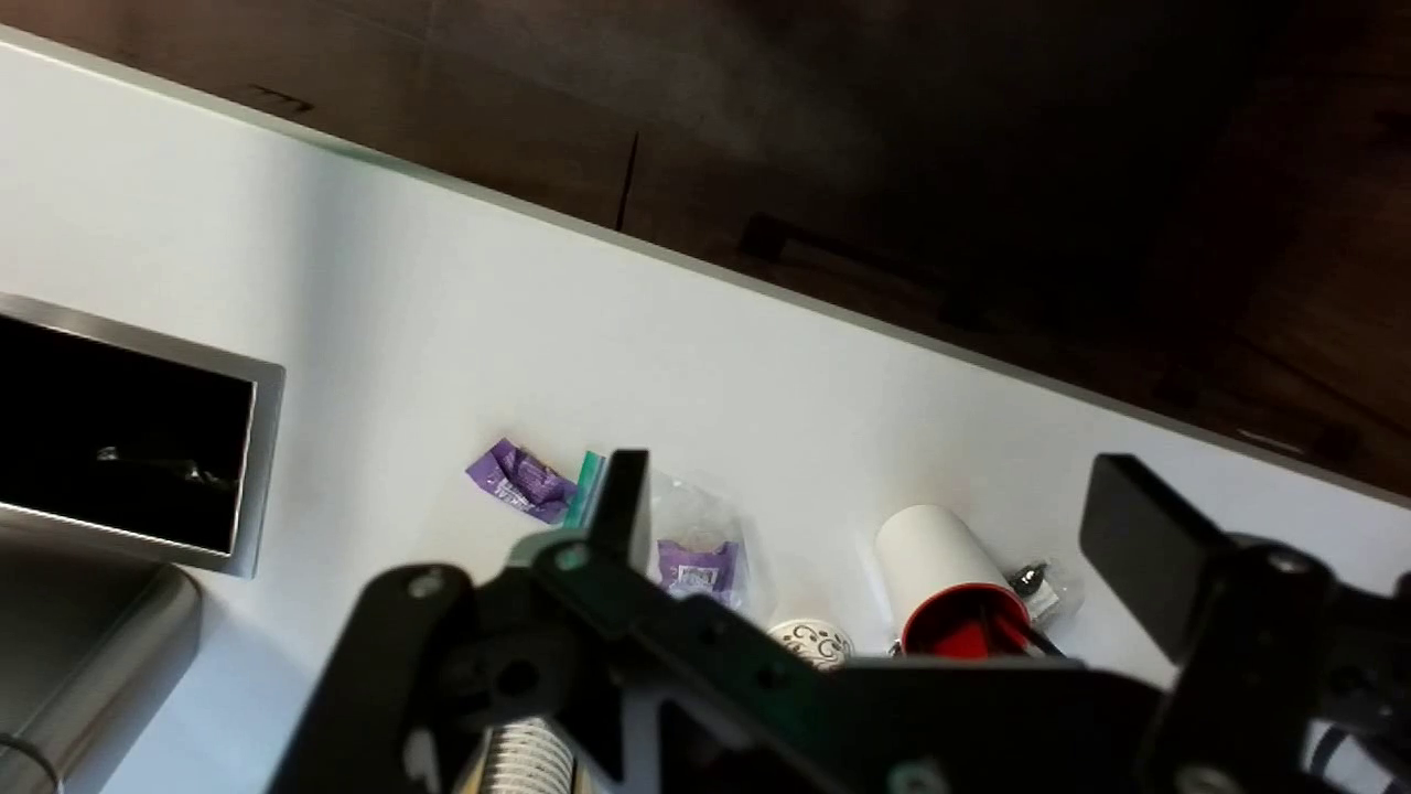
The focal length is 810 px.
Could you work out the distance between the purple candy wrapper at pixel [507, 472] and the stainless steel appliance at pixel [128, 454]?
roughly 26.8 centimetres

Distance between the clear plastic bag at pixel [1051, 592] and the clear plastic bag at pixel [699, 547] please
roughly 29.8 centimetres

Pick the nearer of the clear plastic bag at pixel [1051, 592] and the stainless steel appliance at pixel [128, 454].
the stainless steel appliance

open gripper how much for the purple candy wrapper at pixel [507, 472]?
roughly 3.9 centimetres

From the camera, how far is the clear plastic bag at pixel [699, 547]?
roughly 63.0 centimetres

